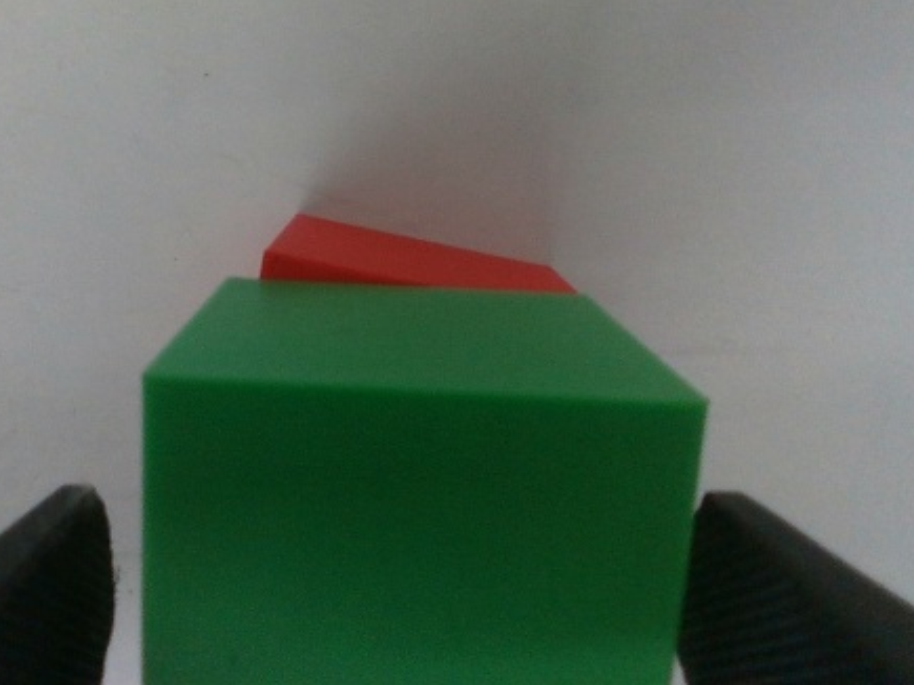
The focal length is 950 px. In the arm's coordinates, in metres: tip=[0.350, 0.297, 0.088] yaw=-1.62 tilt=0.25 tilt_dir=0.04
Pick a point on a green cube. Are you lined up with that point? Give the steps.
Green cube: pixel (423, 444)
Spot straight below the gripper: (387, 567)
Gap right in the image: about 0.003 m
Gap up in the image: about 0.022 m
Image right, in the arm's axes = (cos(yaw), sin(yaw)) = (cos(-1.62), sin(-1.62)) = (-0.049, -0.999)
Image up, in the arm's axes = (-sin(yaw), cos(yaw)) = (0.999, -0.049)
Move = gap right * image right + gap up * image up = 0.003 * (-0.049, -0.999) + 0.022 * (0.999, -0.049) = (0.022, -0.004) m
Target = tip + move = (0.350, 0.297) + (0.022, -0.004) = (0.372, 0.293) m
Length of the move = sqrt(0.022^2 + (-0.004)^2) = 0.022 m
Lined up (within 0.02 m)? 0.022 >= 0.02, so no
